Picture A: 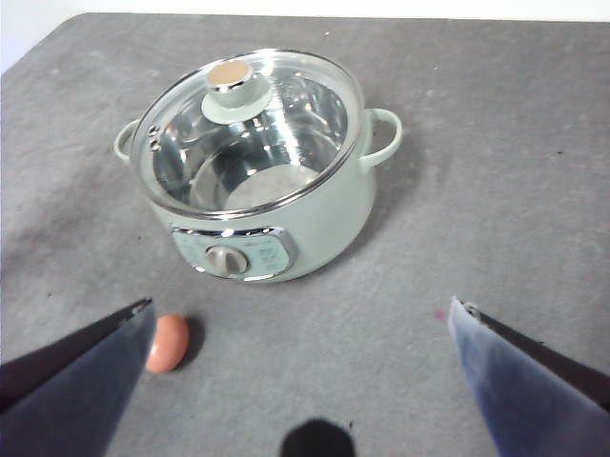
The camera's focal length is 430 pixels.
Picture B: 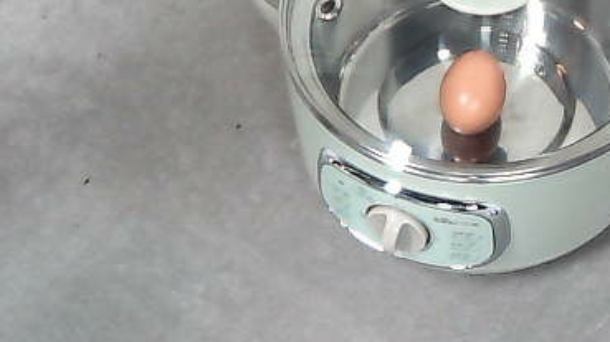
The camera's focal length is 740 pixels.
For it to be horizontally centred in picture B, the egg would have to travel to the left.
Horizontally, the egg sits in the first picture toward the left.
